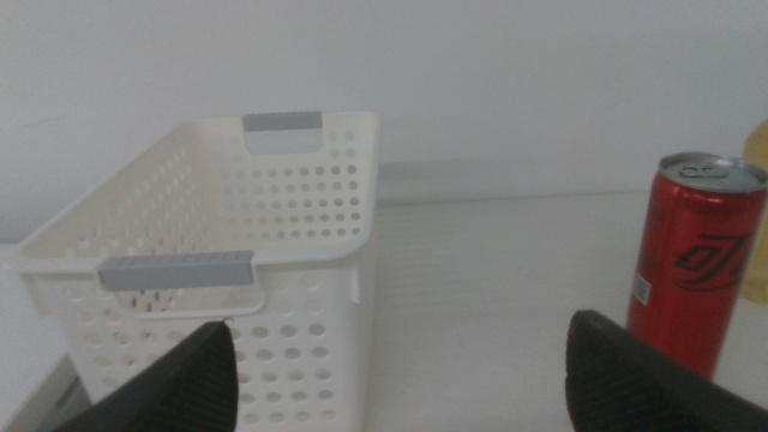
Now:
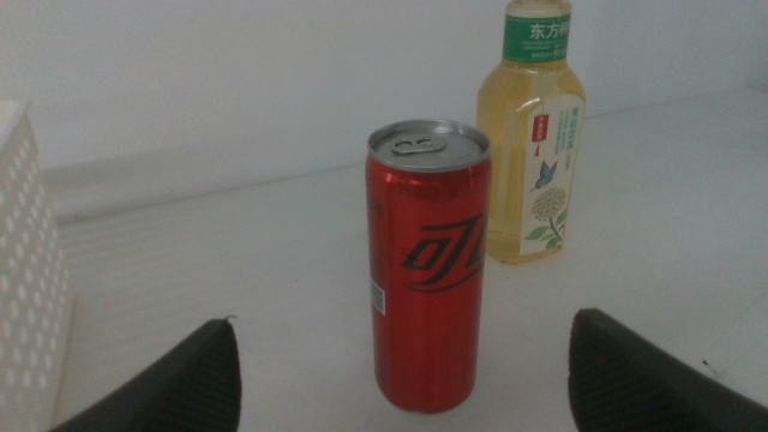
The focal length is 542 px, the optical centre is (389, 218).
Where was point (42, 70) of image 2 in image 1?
[371, 90]
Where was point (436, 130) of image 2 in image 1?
[717, 162]
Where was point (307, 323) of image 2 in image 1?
[556, 311]
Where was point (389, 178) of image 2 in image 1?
[675, 192]
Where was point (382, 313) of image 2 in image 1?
[643, 303]
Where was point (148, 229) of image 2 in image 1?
[421, 220]
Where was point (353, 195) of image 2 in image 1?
[595, 217]
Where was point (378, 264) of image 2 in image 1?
[649, 261]
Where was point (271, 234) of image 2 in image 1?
[521, 239]
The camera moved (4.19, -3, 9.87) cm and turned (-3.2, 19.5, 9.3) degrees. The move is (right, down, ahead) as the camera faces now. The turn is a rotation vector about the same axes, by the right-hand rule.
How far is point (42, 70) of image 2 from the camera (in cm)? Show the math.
Same point in image 1: (371, 90)
Lens distortion: small
Without the rotation = (371, 90) rotated by (3.2, -19.5, -9.3) degrees = (149, 67)
Disparity in x = 149 − 42 = 107 px
Pixels from centre = 149 − 389 = -240 px
Depth = (focal length × move right − pixels from centre × move ahead) / disparity = (542 × 4.19 − (-240) × 9.87) / 107 = (2270.98 − (-2368.8)) / 107 = 4639.78 / 107 = 43.4 cm
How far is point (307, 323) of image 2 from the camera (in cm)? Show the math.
Same point in image 1: (556, 311)
Lens distortion: small
Without the rotation = (556, 311) rotated by (3.2, -19.5, -9.3) degrees = (376, 264)
Disparity in x = 376 − 307 = 69 px
Pixels from centre = 376 − 389 = -13 px
Depth = (focal length × move right − pixels from centre × move ahead) / disparity = (542 × 4.19 − (-13) × 9.87) / 69 = (2270.98 − (-128.31)) / 69 = 2399.29 / 69 = 34.8 cm
